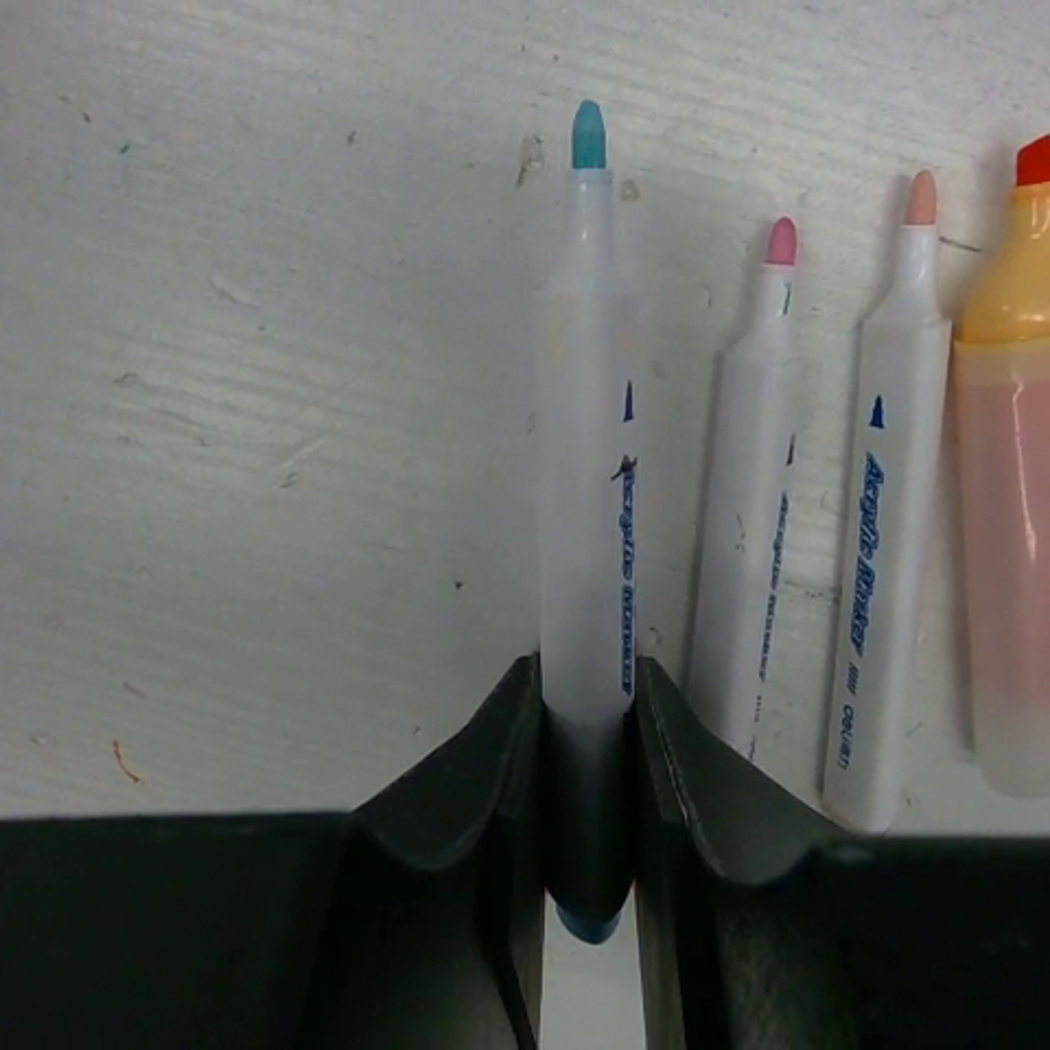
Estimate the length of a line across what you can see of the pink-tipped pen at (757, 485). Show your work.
Actual size ~ 1.2 cm
Edges: (708, 480), (786, 489)
Apparent size = sqrt((786 - 708)**2 + (489 - 480)**2) = 79 px
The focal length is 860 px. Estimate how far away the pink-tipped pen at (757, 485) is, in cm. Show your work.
Distance = focal length * actual size / apparent size = 860 * 1.2 / 79 = 13.1 cm
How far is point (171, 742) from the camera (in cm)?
15.8
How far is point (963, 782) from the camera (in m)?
0.16
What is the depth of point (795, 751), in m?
0.15
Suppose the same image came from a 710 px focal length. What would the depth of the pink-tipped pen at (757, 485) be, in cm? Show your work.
Distance = focal length * actual size / apparent size = 710 * 1.2 / 79 = 10.8 cm
